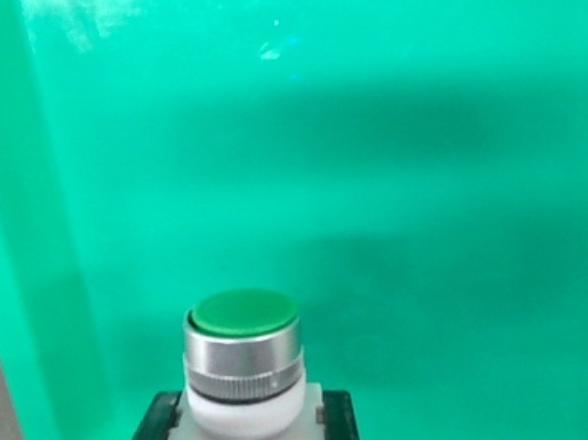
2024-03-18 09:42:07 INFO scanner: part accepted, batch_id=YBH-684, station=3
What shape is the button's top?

The button's top is round.

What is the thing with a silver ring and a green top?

It looks like a push button.

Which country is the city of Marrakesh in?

Marrakesh is in Morocco.

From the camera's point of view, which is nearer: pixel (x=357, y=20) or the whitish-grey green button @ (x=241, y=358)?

whitish-grey green button @ (x=241, y=358)

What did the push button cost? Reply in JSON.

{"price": null, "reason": "can't tell from the photo"}

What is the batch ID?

YBH-684

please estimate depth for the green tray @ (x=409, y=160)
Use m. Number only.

0.213

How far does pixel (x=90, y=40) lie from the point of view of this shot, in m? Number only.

0.201

